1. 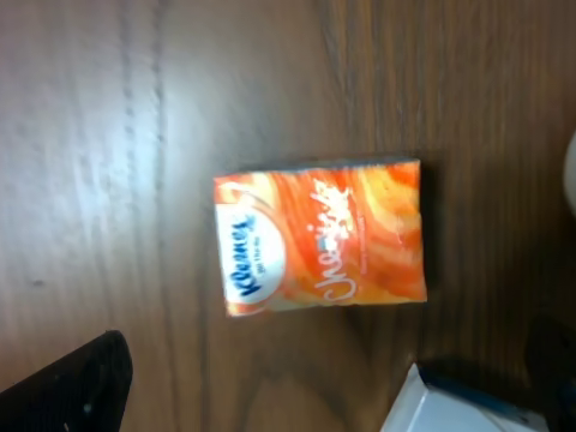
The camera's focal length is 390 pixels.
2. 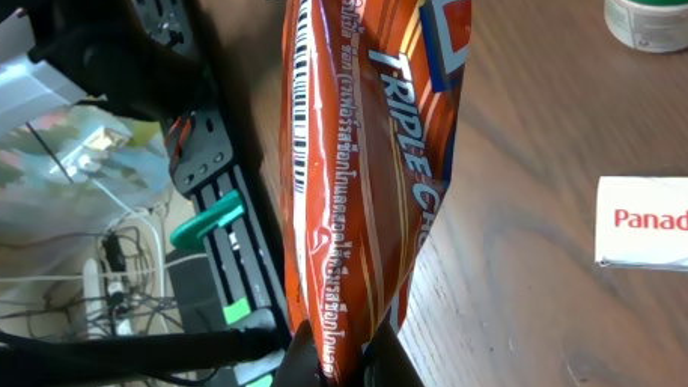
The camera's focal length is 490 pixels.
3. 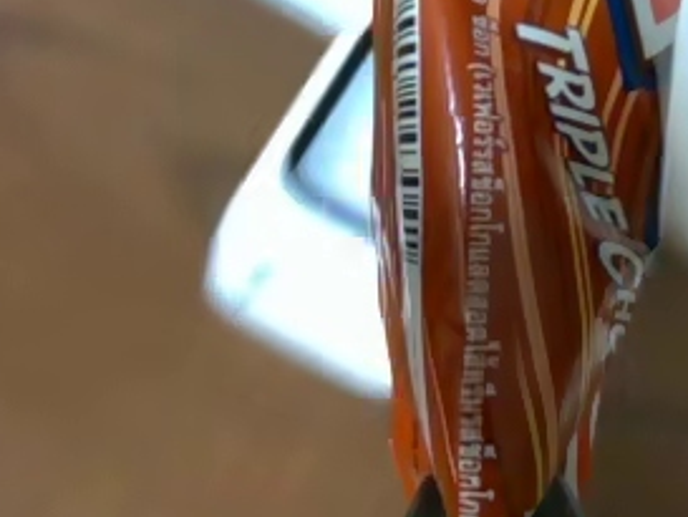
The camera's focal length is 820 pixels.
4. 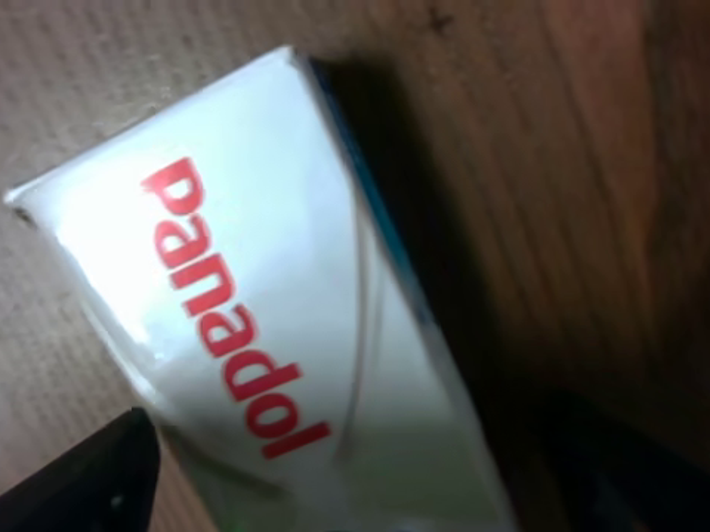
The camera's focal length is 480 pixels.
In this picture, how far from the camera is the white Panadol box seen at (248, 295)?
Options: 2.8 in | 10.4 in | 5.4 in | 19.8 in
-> 2.8 in
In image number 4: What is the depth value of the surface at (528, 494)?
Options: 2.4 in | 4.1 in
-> 4.1 in
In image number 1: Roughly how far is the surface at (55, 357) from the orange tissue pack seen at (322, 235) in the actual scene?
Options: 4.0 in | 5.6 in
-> 5.6 in
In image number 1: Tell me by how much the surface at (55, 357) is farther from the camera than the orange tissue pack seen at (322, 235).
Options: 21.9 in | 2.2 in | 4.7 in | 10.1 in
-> 2.2 in
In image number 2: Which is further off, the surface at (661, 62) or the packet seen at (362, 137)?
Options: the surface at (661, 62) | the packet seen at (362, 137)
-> the surface at (661, 62)
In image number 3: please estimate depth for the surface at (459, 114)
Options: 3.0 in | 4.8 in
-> 3.0 in
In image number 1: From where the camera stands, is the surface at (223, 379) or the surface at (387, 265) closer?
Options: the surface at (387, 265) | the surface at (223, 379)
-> the surface at (387, 265)
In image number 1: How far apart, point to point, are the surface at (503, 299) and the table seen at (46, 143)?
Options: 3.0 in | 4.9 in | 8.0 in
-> 8.0 in
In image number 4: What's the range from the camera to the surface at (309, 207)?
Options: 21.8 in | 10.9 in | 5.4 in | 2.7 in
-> 2.7 in
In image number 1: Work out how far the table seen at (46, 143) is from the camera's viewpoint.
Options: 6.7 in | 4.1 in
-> 6.7 in
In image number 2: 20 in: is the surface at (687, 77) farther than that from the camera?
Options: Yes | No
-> No
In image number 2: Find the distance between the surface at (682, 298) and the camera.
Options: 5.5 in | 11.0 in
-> 11.0 in
